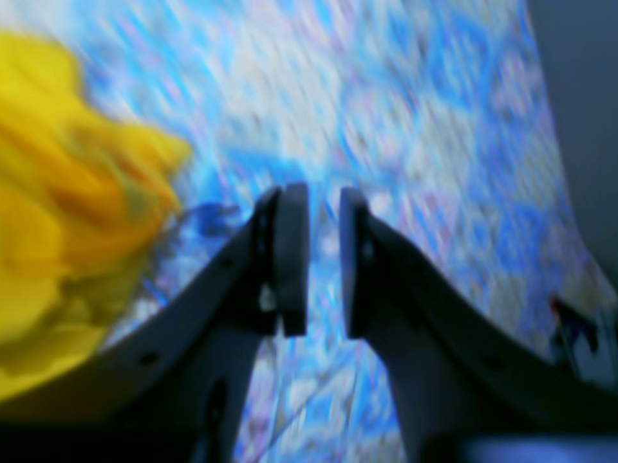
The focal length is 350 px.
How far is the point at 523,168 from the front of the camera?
1.332ft

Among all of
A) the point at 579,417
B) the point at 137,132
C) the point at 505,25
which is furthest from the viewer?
the point at 505,25

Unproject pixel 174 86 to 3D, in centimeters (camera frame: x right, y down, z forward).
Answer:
(-8.1, -8.8, 21.7)

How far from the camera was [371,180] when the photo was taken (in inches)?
11.74

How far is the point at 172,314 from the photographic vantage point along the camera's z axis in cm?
7.0

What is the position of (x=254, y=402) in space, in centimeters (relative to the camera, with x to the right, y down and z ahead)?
(-4.2, 13.3, 27.4)

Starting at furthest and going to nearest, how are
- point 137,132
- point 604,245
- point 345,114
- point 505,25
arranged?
point 604,245 → point 505,25 → point 345,114 → point 137,132

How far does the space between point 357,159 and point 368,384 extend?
211 millimetres

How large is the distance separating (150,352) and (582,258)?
24.91 inches

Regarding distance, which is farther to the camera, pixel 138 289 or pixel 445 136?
pixel 445 136

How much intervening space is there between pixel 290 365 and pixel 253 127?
0.187 m

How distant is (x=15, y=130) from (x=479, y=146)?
37.4 centimetres

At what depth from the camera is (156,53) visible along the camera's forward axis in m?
0.209

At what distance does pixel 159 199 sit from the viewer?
0.709ft

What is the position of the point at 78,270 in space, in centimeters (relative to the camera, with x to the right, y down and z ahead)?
(-12.5, 2.1, 19.5)

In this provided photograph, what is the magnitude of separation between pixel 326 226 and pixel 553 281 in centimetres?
39.2

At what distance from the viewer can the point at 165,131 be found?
0.713 ft

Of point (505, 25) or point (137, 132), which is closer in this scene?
point (137, 132)

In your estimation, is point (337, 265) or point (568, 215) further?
point (568, 215)

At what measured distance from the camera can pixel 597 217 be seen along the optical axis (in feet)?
1.488

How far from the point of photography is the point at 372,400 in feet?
1.118

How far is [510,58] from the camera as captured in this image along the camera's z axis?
0.370 meters

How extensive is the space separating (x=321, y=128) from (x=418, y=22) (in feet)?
0.452
